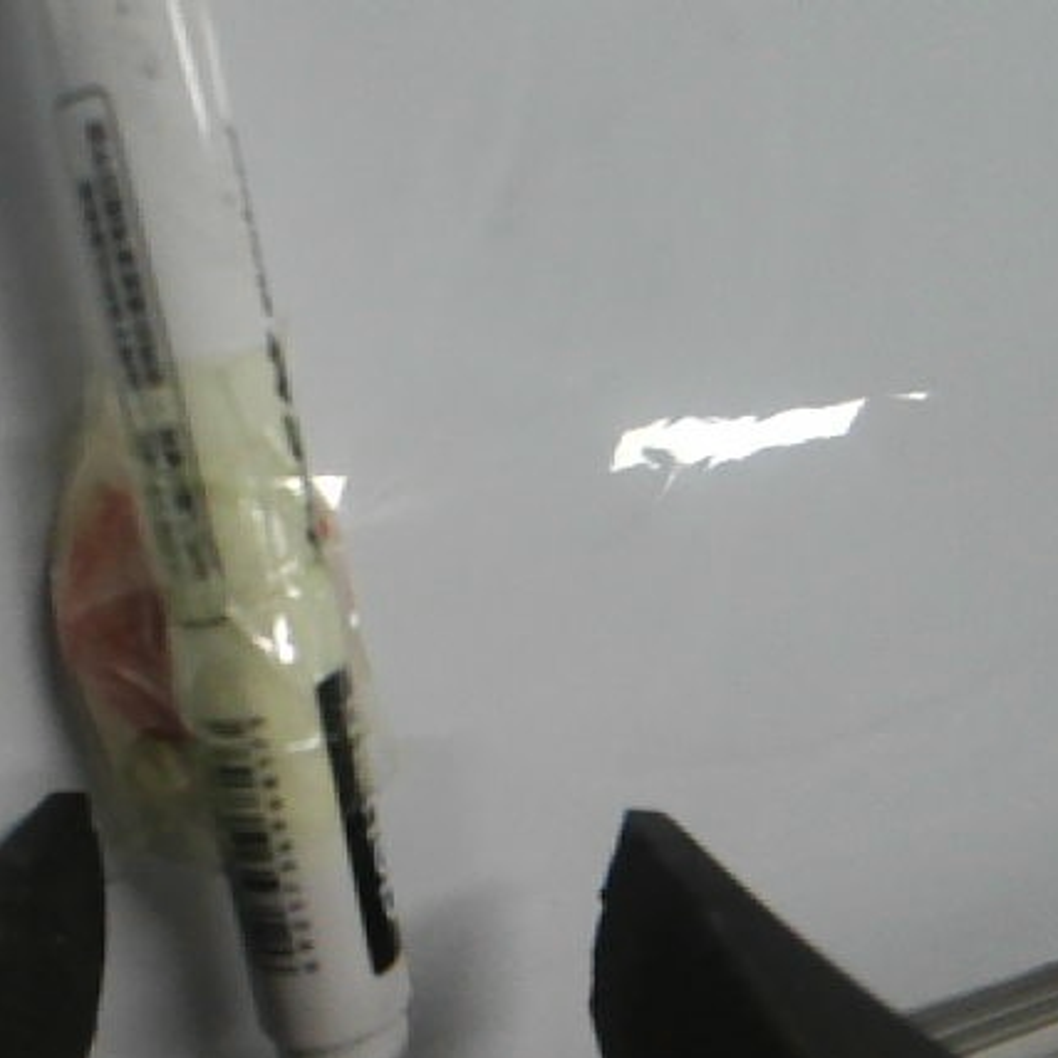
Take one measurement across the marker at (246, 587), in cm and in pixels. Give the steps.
Actual size ≈ 1.5 cm
Opposite edges: (161, 607), (328, 569)
Apparent size = √((328 − 161)² + (607 − 569)²) = 171 px
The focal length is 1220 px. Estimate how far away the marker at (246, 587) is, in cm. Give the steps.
Distance = focal length × actual size / apparent size = 1220 × 1.5 / 171 = 10.7 cm
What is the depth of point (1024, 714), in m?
0.163
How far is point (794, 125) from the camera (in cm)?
14.4
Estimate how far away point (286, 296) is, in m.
0.121
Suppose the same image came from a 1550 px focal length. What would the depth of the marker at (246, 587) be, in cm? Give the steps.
Distance = focal length × actual size / apparent size = 1550 × 1.5 / 171 = 13.6 cm
